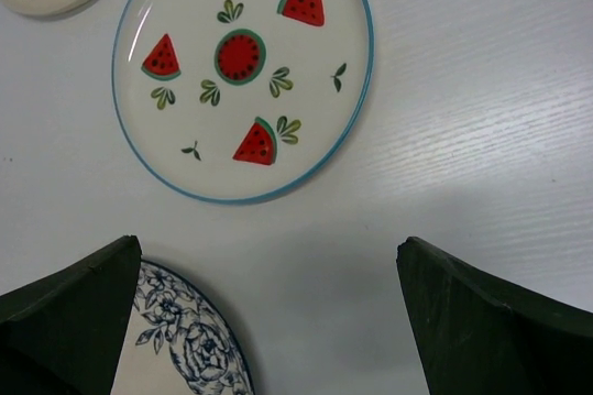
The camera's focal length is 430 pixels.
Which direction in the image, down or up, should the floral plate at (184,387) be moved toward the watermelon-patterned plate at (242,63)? Up.
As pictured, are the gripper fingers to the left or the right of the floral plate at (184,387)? Right.
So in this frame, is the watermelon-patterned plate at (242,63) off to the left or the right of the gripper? Left.
